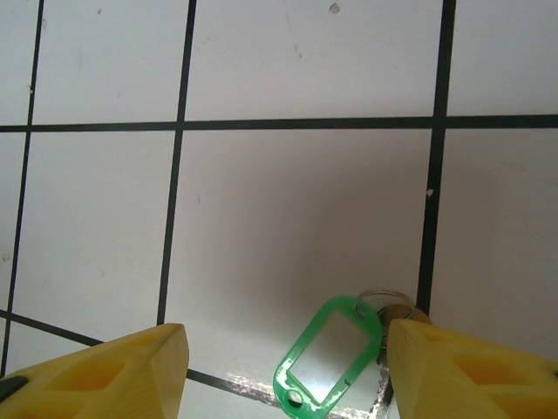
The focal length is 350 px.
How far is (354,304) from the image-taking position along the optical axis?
0.112m

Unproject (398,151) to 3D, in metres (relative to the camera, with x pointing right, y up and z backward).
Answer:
(0.039, 0.020, -0.111)

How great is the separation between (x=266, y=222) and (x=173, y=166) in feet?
0.160

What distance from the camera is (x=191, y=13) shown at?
0.476 ft

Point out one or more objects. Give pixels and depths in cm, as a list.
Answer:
- green-tagged key [332, 362]: 11.5 cm

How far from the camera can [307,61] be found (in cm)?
12.4

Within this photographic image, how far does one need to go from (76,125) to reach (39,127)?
28 millimetres

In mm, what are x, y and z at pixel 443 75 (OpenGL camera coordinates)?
(52, 43, -107)

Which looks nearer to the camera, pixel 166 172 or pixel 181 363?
pixel 181 363

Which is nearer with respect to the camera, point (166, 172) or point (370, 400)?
point (370, 400)

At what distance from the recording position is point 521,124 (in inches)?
3.88

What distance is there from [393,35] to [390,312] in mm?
90

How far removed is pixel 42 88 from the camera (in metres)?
0.179

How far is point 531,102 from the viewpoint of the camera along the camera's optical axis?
0.322 feet

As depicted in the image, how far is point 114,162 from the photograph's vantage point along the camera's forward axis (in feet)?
0.516

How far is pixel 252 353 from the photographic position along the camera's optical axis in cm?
12.7

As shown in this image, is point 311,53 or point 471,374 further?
point 311,53
